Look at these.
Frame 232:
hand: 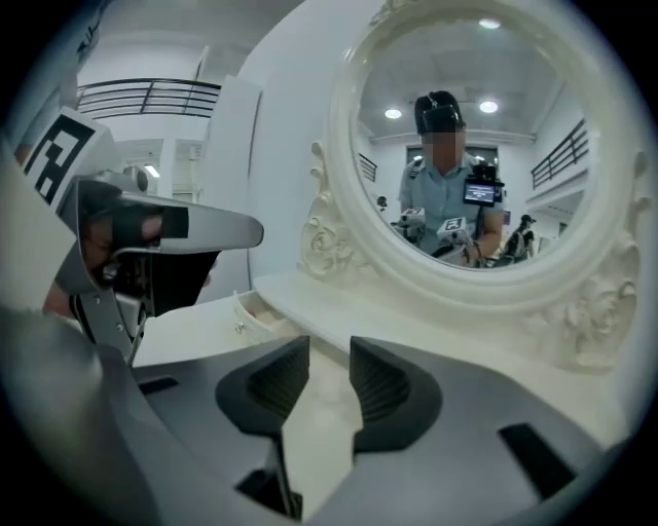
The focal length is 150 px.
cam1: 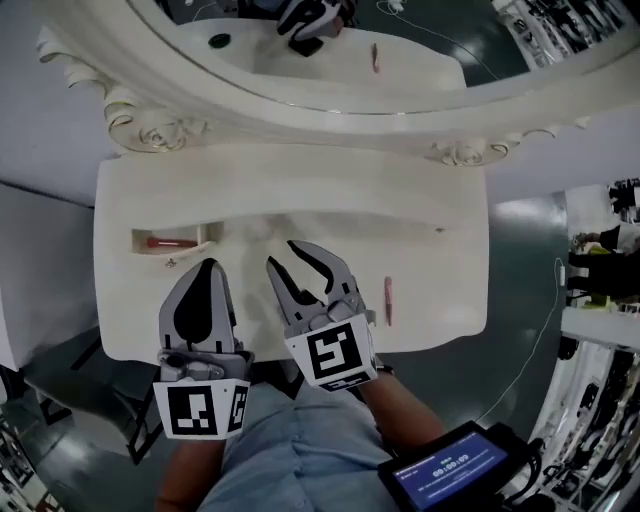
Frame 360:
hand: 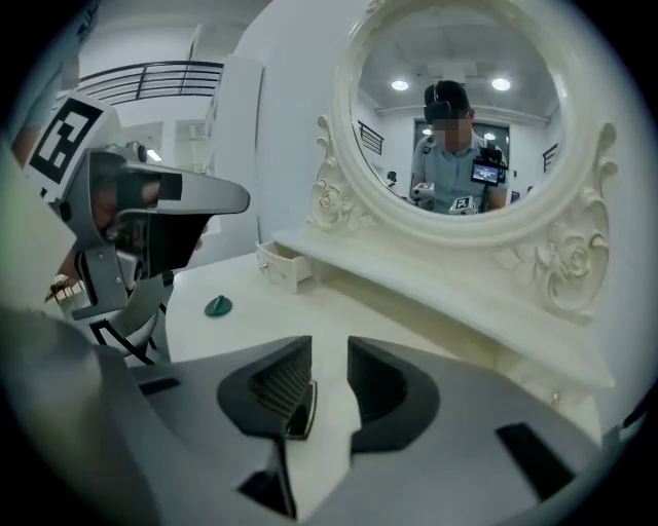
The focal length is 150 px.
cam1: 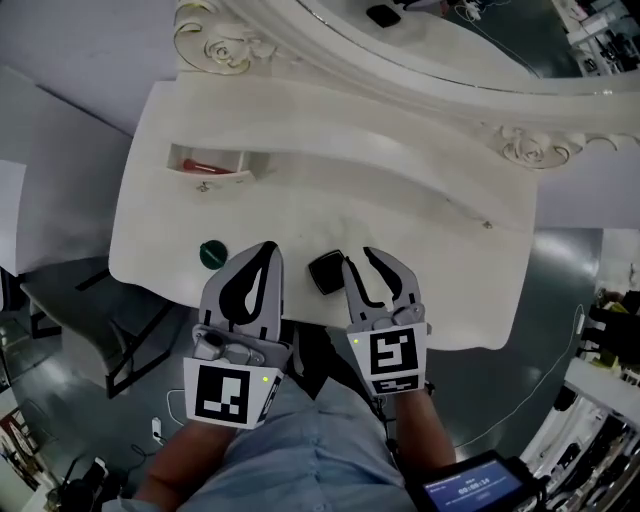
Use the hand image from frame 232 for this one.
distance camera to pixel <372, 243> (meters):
0.236
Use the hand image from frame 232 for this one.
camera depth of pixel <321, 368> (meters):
0.219
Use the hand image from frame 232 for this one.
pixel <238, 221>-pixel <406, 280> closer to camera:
pixel <238, 221>
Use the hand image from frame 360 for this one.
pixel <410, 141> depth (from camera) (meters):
0.245
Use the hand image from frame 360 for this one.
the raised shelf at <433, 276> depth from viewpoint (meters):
0.226
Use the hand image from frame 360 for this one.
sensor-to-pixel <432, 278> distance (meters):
0.221
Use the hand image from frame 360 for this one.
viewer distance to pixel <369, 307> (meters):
0.277
